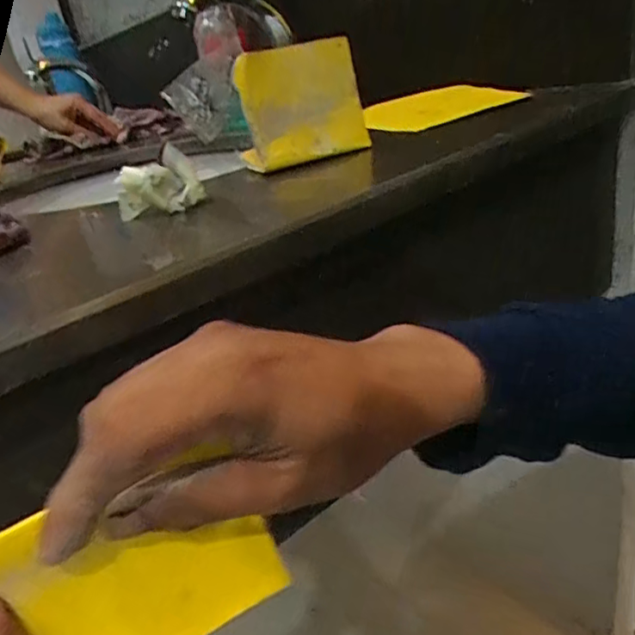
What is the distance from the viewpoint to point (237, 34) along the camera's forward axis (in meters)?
0.717

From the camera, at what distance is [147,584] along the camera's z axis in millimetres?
208

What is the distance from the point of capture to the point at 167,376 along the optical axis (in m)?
0.189

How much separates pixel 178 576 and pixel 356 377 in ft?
0.338

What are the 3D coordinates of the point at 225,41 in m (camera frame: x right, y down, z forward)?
(-0.126, -0.379, 0.751)

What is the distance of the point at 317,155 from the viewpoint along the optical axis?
0.400 meters

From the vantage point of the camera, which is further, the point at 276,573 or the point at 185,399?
the point at 276,573

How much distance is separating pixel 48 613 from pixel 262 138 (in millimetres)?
304

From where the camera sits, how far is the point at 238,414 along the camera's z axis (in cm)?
18.0

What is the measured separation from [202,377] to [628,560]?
745mm

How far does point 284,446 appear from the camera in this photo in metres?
0.191

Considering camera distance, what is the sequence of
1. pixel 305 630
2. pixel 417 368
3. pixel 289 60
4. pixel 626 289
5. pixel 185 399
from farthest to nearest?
pixel 305 630 > pixel 626 289 > pixel 289 60 > pixel 417 368 > pixel 185 399

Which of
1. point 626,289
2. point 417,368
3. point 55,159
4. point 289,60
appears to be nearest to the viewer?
point 417,368

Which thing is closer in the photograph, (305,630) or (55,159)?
(55,159)

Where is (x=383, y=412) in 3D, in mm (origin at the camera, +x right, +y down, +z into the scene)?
(25, 37, 215)

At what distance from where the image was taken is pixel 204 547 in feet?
0.718

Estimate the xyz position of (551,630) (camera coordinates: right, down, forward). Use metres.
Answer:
(0.355, 0.474, 0.851)

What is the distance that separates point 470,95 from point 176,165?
34.1cm

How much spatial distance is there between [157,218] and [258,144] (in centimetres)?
9.4

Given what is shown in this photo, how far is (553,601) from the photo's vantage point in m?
0.968

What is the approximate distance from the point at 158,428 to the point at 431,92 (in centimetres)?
47.8

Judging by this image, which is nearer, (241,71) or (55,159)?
(241,71)

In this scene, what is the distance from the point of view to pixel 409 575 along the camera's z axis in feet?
3.361
